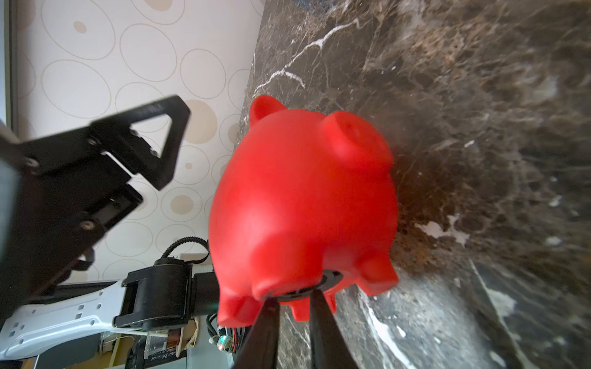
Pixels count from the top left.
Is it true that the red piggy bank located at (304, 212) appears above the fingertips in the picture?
yes
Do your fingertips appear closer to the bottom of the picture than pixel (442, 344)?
no
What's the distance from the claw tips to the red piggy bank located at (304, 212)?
4.5 cm
